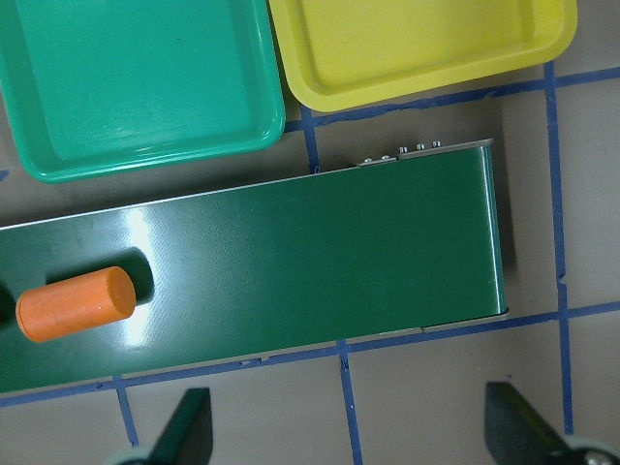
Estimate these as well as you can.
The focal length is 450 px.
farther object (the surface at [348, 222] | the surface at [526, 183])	The surface at [526, 183].
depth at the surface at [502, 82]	431mm.
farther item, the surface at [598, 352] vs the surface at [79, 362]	The surface at [598, 352].
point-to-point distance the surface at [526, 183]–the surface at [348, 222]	199mm.
